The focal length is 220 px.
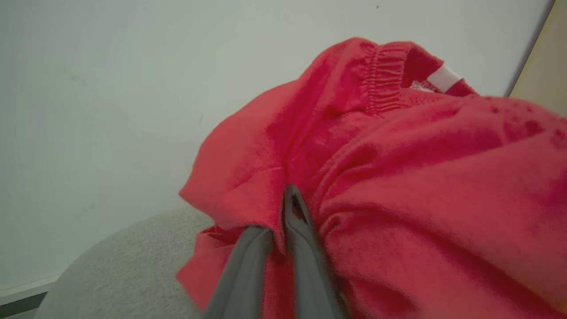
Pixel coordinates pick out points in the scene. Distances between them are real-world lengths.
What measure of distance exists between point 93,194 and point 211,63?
0.30 metres

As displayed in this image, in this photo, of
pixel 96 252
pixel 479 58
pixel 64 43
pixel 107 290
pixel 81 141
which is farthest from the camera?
pixel 479 58

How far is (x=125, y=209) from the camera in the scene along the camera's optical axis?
39.2cm

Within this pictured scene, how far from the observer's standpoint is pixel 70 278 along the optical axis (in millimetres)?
147

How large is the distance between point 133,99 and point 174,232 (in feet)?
0.88

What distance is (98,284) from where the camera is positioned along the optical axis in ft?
0.45

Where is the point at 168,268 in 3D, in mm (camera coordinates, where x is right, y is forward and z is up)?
(-74, 138, -59)

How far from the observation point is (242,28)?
33.5 centimetres

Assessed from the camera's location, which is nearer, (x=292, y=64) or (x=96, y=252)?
(x=96, y=252)

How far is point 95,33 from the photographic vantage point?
26.7 centimetres

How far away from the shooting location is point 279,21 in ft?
1.15

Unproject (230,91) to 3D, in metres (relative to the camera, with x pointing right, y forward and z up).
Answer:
(-0.092, 0.375, 0.150)

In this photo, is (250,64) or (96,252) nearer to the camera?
(96,252)

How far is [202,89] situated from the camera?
1.173 feet

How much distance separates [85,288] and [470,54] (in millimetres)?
810

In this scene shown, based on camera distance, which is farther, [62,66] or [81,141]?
[81,141]

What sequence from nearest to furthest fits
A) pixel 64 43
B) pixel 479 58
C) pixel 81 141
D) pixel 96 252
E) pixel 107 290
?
pixel 107 290 → pixel 96 252 → pixel 64 43 → pixel 81 141 → pixel 479 58

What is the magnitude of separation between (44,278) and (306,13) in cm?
70.5

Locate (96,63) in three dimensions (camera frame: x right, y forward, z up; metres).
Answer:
(-0.256, 0.284, 0.156)

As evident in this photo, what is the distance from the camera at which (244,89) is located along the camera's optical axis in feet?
1.25

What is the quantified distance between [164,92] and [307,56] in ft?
0.84

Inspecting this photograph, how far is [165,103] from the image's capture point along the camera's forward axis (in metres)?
0.35

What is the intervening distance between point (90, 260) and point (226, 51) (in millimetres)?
329
